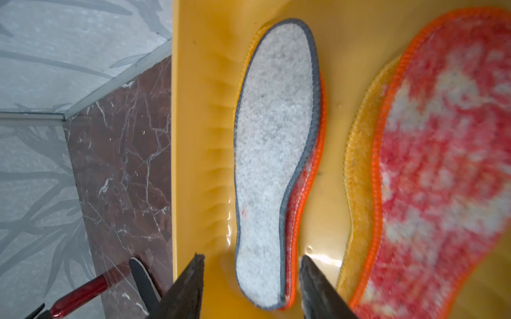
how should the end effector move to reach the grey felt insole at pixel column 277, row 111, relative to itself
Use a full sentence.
To touch the grey felt insole at pixel column 277, row 111, the robot must shift its gripper 0.9 inches right, 2.2 inches up and 3.5 inches forward.
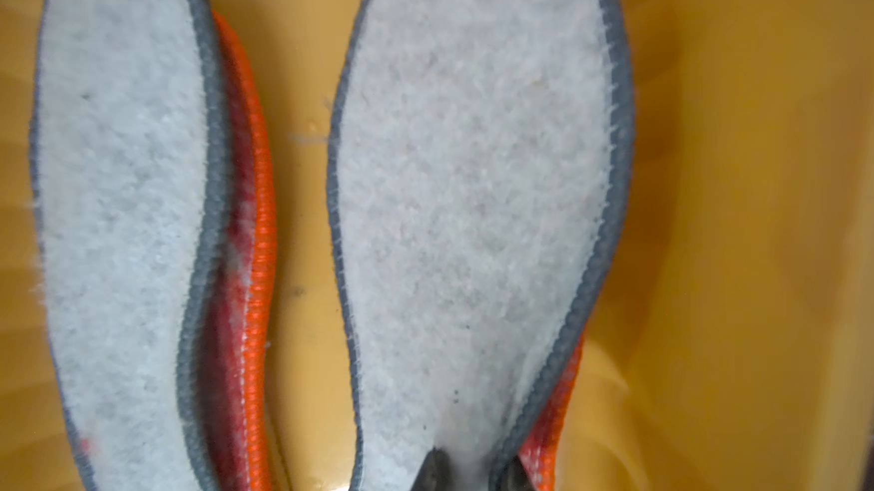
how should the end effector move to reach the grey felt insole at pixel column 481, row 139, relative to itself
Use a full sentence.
To touch the grey felt insole at pixel column 481, row 139, the robot must shift its gripper 0.1 inches right, 3.1 inches up and 0.8 inches forward.
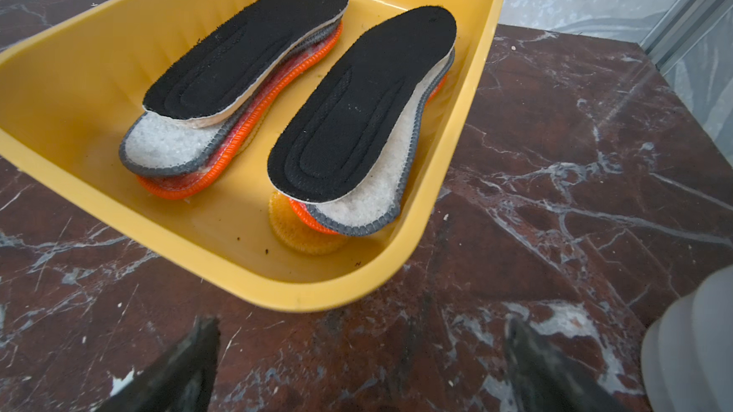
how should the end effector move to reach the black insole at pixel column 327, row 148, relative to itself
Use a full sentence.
To touch the black insole at pixel column 327, row 148, the robot must shift its gripper 0.8 inches left, 0.7 inches up and 4.0 inches forward.
